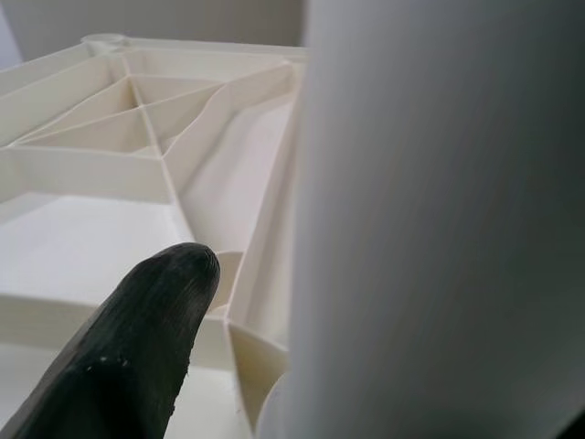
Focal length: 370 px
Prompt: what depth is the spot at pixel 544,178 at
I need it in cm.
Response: 8.3 centimetres

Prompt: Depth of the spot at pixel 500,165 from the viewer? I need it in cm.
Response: 8.6 centimetres

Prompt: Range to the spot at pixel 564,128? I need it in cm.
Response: 8.2 centimetres

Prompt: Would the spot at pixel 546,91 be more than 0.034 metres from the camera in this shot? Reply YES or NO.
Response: YES

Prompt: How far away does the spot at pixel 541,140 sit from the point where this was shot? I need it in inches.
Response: 3.3 inches

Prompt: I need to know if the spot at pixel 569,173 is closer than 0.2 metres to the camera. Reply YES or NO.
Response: YES

